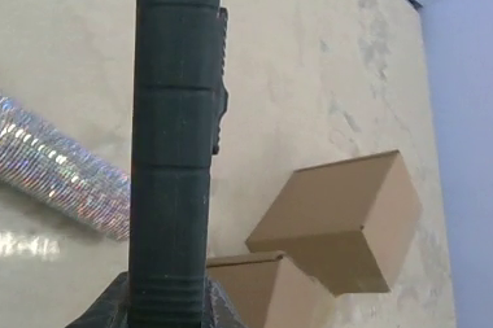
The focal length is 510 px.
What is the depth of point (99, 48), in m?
0.340
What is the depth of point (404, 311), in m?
0.626
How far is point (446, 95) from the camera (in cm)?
83.8
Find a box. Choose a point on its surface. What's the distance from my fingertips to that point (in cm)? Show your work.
Where the fingertips would meet: pixel (169, 287), depth ≈ 14.8 cm
Box: pixel (343, 218), depth ≈ 37.6 cm
Forward = object depth - fingertip depth = 37.6 - 14.8 = 22.8 cm
Right of the fingertips ≈ 11.6 cm
Down from the fingertips ≈ -1.4 cm
Straight-line distance = √(forward² + right² + down²) = √(22.8² + 11.6² + (-1.4)²) = 25.6 cm
